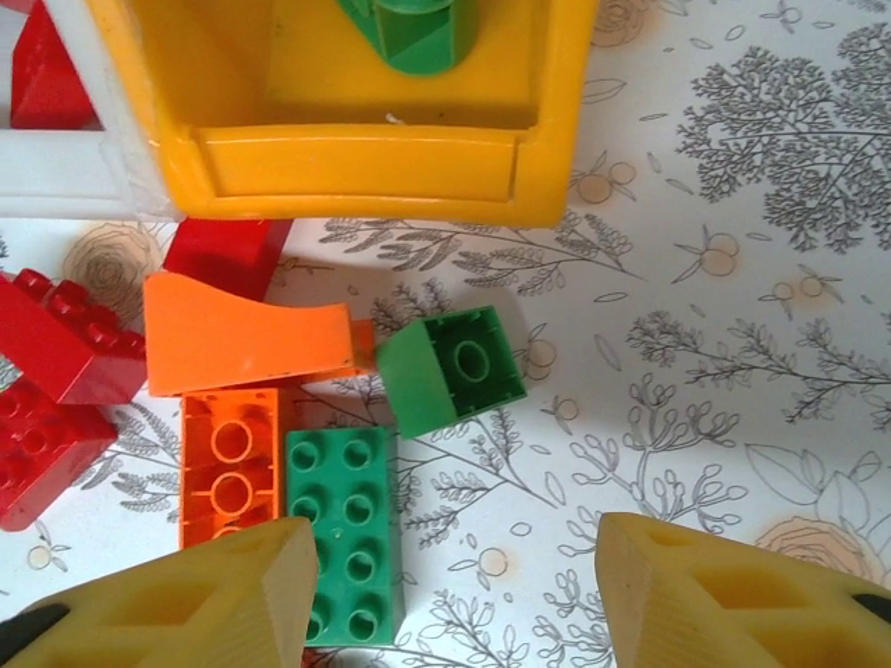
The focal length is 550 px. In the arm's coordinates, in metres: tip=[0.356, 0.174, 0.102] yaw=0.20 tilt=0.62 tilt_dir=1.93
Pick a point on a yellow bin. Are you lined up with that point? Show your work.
Yellow bin: pixel (364, 160)
Going straight down, the gripper lands at: (482, 488)
Offset right in the picture ≈ -0.029 m
Offset up in the picture ≈ 0.095 m
Picture right, in the arm's axes = (cos(yaw), sin(yaw)) = (cos(0.20), sin(0.20)) = (0.980, 0.199)
Picture up, in the arm's axes = (-sin(yaw), cos(yaw)) = (-0.199, 0.980)
Move = offset right · picture right + offset up · picture up = -0.029 · (0.980, 0.199) + 0.095 · (-0.199, 0.980) = (-0.047, 0.087) m
New position = tip + move = (0.356, 0.174) + (-0.047, 0.087) = (0.309, 0.261) m
Distance to move = √((-0.047)² + 0.087²) = 0.099 m
Lined up (within 0.02 m)? 0.099 ≥ 0.02, so no
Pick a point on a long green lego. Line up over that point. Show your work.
Long green lego: pixel (344, 529)
Going straight down, the gripper lands at: (482, 488)
Offset right in the picture ≈ -0.040 m
Offset up in the picture ≈ -0.010 m
Picture right, in the arm's axes = (cos(yaw), sin(yaw)) = (cos(0.20), sin(0.20)) = (0.980, 0.199)
Picture up, in the arm's axes = (-sin(yaw), cos(yaw)) = (-0.199, 0.980)
Move = offset right · picture right + offset up · picture up = -0.040 · (0.980, 0.199) + (-0.010) · (-0.199, 0.980) = (-0.037, -0.018) m
New position = tip + move = (0.356, 0.174) + (-0.037, -0.018) = (0.319, 0.156) m
Distance to move = √((-0.037)² + (-0.018)²) = 0.041 m
Lined up to begin with (within 0.02 m)? 0.041 ≥ 0.02, so no
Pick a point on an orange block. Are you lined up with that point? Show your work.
Orange block: pixel (227, 466)
Going straight down, the gripper lands at: (482, 488)
Offset right in the picture ≈ -0.080 m
Offset up in the picture ≈ 0.008 m
Picture right, in the arm's axes = (cos(yaw), sin(yaw)) = (cos(0.20), sin(0.20)) = (0.980, 0.199)
Picture up, in the arm's axes = (-sin(yaw), cos(yaw)) = (-0.199, 0.980)
Move = offset right · picture right + offset up · picture up = -0.080 · (0.980, 0.199) + 0.008 · (-0.199, 0.980) = (-0.080, -0.008) m
New position = tip + move = (0.356, 0.174) + (-0.080, -0.008) = (0.276, 0.166) m
Distance to move = √((-0.080)² + (-0.008)²) = 0.080 m
Lined up (within 0.02 m)? 0.080 ≥ 0.02, so no
